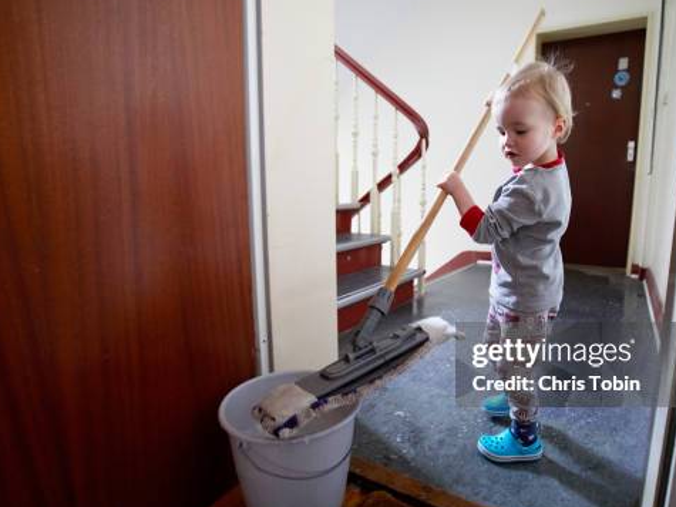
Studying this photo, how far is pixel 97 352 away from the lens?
682mm

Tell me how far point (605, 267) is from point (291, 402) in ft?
10.4

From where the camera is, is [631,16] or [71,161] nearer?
[71,161]

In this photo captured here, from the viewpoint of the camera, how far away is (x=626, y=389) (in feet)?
4.37

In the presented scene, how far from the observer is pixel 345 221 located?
2329mm

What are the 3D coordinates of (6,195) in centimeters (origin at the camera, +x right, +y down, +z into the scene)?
(-40, -7, 57)

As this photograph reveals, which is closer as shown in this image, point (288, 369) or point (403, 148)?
point (288, 369)

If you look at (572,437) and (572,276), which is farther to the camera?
(572,276)

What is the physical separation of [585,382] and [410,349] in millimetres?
913

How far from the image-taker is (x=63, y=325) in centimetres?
64

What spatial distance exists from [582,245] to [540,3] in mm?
1784

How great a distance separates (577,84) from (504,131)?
105 inches

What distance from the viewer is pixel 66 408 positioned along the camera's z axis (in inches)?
25.5

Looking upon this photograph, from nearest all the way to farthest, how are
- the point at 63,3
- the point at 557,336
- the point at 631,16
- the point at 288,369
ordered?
the point at 63,3, the point at 288,369, the point at 557,336, the point at 631,16

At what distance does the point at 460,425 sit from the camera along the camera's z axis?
118 cm

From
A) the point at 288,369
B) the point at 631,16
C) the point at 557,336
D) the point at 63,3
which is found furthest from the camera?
the point at 631,16

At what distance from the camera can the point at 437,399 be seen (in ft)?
4.35

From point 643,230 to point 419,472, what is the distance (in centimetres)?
262

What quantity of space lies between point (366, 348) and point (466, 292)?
73.0 inches

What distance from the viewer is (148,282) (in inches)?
29.3

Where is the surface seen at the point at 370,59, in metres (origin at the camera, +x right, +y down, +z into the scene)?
(0.30, -1.68, 3.79)

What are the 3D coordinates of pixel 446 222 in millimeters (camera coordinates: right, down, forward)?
(912, -254, 3560)

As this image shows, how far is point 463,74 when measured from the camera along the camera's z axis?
3372mm
